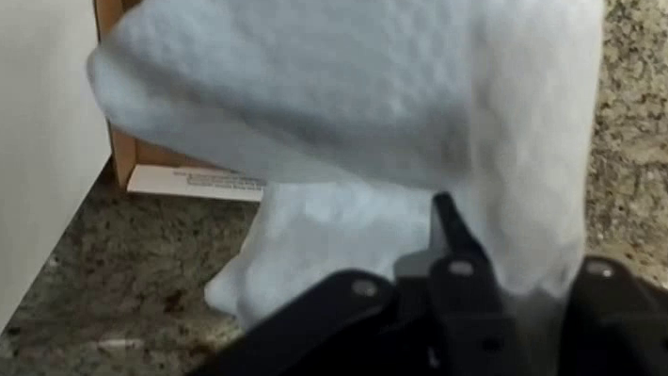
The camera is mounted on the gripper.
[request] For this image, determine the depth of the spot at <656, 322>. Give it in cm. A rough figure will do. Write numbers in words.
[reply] ten centimetres
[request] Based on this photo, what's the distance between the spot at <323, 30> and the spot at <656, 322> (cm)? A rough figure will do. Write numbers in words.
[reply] nine centimetres
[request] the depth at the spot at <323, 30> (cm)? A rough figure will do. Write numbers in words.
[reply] fifteen centimetres
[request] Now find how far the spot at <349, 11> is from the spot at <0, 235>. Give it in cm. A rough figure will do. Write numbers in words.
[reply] thirty-three centimetres
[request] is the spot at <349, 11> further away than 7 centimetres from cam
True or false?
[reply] true
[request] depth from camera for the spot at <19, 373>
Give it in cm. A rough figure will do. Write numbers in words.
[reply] fifty-eight centimetres
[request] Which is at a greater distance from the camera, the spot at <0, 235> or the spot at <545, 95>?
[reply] the spot at <0, 235>
